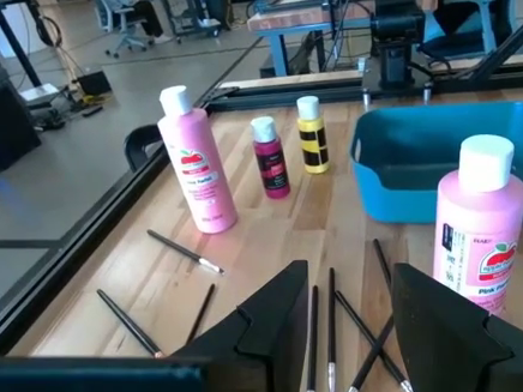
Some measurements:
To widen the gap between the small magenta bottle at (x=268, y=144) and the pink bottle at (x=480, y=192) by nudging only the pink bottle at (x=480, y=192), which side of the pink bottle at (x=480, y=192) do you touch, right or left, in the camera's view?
Left.
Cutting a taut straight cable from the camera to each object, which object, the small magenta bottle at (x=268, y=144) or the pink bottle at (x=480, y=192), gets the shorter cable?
The pink bottle.
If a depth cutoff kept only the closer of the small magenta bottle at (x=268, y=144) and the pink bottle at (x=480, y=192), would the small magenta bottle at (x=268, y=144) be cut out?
Yes.
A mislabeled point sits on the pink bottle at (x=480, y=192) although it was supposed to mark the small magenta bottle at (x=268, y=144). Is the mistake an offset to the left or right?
Right.
